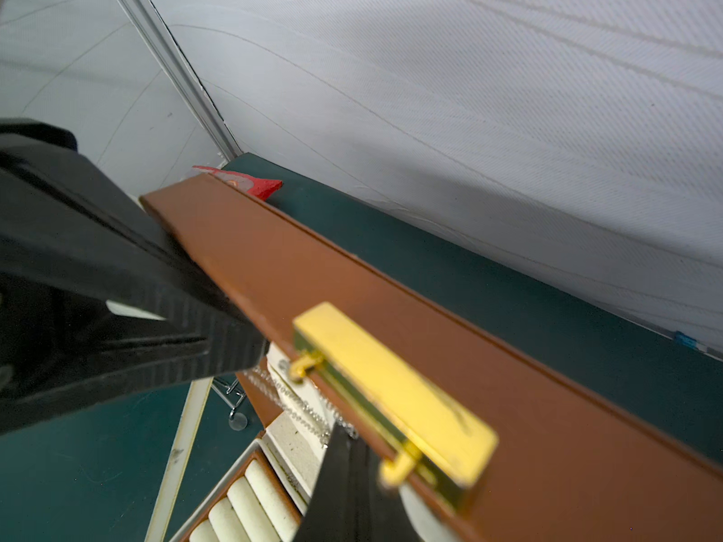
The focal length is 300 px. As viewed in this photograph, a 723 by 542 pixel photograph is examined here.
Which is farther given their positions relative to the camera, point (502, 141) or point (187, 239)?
point (502, 141)

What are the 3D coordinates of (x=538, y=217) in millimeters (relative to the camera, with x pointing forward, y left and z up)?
(292, -165, 47)

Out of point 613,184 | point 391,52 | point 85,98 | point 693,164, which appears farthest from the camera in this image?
point 85,98

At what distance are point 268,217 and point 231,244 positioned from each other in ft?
0.06

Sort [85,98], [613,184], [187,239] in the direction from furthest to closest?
[85,98], [613,184], [187,239]

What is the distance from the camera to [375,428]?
43mm

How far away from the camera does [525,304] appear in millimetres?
303

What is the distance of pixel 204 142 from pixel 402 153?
47.3cm

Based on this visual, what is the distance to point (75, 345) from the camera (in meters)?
0.08

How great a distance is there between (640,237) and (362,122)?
266 millimetres

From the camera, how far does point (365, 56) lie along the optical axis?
271mm

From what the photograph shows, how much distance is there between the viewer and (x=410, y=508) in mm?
158

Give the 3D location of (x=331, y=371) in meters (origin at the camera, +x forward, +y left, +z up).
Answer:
(0.047, 0.005, -0.014)

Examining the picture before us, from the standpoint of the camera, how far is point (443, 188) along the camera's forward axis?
1.080 feet

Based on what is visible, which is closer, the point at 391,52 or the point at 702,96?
the point at 702,96

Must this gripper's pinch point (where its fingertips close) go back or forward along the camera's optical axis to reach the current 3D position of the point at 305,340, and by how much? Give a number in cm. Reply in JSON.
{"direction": "back", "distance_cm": 4.5}

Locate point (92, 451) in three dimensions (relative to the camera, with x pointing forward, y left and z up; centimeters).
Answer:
(30.8, 28.1, -17.5)

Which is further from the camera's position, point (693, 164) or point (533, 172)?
point (533, 172)

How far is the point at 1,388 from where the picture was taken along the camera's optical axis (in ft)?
0.22

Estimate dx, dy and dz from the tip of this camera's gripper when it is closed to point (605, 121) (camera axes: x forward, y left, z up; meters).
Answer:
(0.112, -0.166, 0.142)

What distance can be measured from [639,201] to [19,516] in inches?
23.71

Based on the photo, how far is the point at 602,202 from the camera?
0.25m

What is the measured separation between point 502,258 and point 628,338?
0.414 feet

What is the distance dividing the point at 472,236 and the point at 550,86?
16.6cm

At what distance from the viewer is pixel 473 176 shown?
0.977ft

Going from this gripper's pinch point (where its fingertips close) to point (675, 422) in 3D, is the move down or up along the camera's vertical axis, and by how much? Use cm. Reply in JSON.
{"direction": "down", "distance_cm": 5.1}

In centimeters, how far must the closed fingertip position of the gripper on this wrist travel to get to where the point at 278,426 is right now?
14.2
